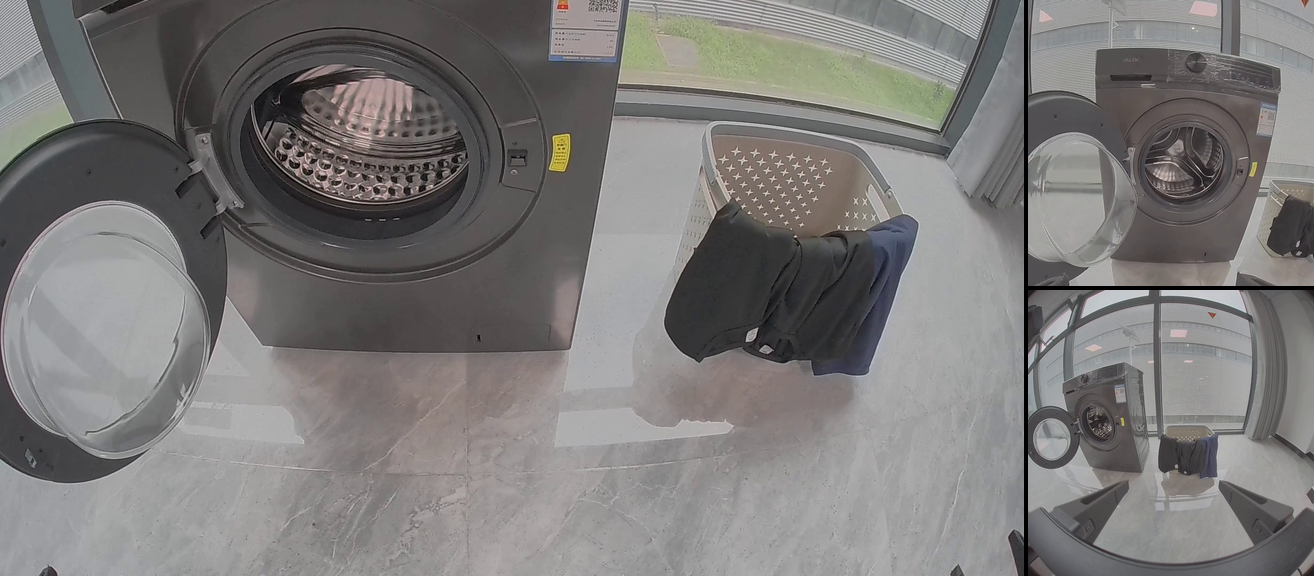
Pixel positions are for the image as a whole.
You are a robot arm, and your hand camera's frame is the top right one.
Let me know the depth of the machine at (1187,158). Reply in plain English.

It's roughly 81.4 cm from the lens.

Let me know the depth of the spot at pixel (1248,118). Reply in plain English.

It's roughly 57.6 cm from the lens.

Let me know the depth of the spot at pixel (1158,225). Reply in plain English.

It's roughly 63.0 cm from the lens.

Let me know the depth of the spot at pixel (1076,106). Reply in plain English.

It's roughly 33.9 cm from the lens.

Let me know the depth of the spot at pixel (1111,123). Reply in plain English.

It's roughly 44.6 cm from the lens.

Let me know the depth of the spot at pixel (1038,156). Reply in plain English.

It's roughly 26.4 cm from the lens.

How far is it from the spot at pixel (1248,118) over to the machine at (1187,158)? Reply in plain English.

Approximately 33.3 cm.

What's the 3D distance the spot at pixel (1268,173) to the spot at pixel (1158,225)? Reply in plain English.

About 131.5 cm.

